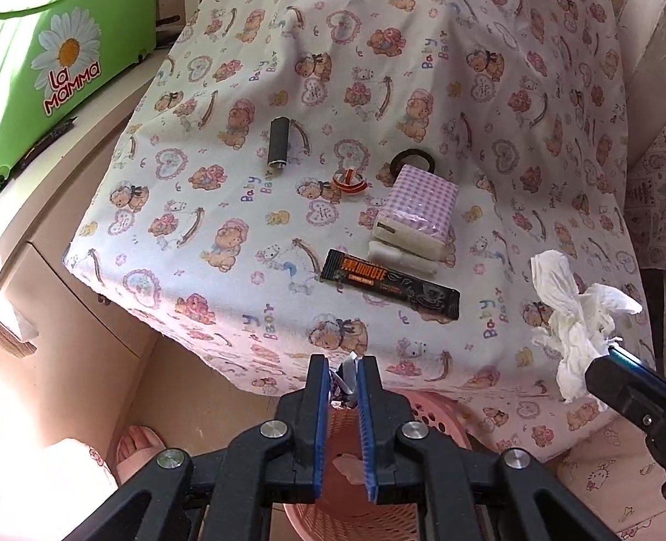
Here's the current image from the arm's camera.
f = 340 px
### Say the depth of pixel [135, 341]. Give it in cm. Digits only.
49.5

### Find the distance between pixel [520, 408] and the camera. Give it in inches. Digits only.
13.5

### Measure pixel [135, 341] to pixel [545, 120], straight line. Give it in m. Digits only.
0.662

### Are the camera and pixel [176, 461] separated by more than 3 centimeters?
Yes

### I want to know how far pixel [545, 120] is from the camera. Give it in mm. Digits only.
264

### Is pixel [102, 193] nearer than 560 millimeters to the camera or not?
Yes

